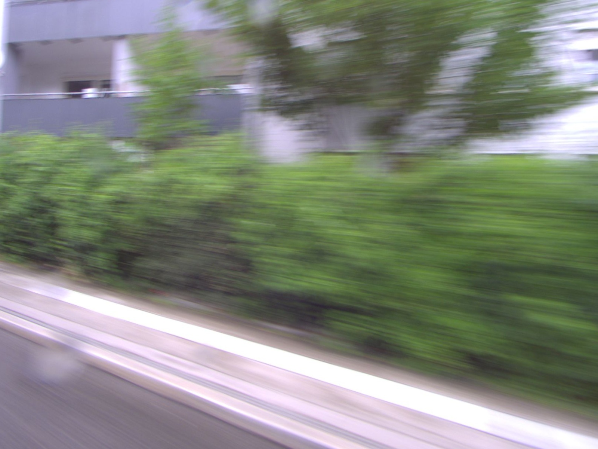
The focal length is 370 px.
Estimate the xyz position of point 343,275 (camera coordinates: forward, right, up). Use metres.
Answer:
(4.33, 0.51, -0.58)

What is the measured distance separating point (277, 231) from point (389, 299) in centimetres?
157

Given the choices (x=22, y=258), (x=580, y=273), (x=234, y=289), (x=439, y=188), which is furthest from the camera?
(x=22, y=258)

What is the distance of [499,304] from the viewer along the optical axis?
13.3ft

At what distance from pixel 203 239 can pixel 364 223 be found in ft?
8.27

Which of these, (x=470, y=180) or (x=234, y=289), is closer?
(x=470, y=180)

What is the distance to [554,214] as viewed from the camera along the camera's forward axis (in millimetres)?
3766

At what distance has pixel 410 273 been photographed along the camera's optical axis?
4.16m

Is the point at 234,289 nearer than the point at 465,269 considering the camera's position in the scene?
No

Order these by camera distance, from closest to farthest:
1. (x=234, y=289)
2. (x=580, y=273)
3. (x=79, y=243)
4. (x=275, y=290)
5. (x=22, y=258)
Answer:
(x=580, y=273)
(x=275, y=290)
(x=234, y=289)
(x=79, y=243)
(x=22, y=258)

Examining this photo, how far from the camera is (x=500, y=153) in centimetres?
413

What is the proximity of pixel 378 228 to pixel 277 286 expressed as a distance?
1423 millimetres

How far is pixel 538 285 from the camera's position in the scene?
3.77m

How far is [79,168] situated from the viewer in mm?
6340

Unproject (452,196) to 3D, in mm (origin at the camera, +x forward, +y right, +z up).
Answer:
(4412, 1775, 311)

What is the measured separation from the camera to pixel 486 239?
3.90m

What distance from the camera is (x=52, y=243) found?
6.97 metres

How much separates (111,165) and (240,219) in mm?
2709

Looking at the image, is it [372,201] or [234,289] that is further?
[234,289]

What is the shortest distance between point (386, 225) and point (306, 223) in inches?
38.6

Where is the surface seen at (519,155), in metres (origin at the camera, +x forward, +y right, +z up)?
(4.21, 2.41, 0.72)

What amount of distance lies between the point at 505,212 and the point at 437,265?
86 cm

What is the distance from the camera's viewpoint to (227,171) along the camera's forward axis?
5.46 m
